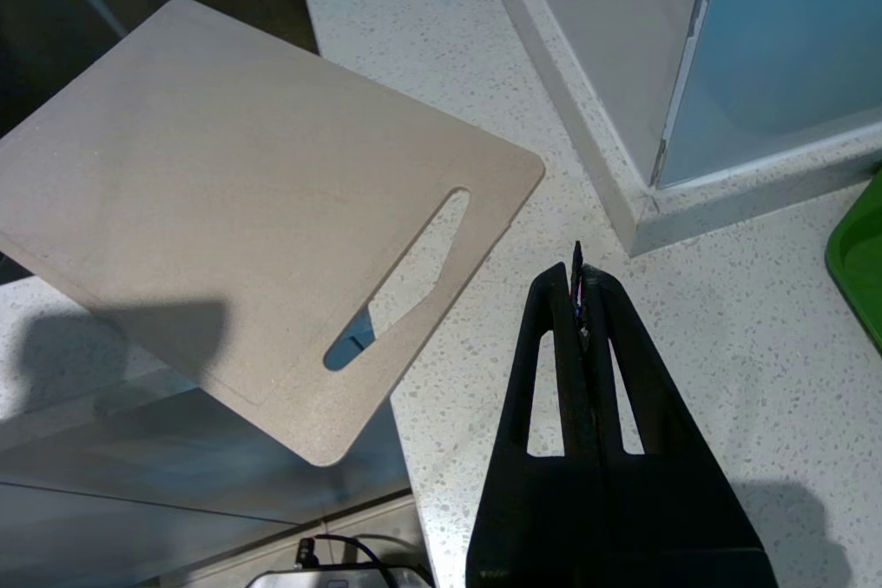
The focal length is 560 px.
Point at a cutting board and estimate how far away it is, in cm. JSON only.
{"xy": [226, 205], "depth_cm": 38.3}
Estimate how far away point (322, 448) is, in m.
0.318
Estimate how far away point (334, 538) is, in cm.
103.2
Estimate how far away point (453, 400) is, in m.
0.330
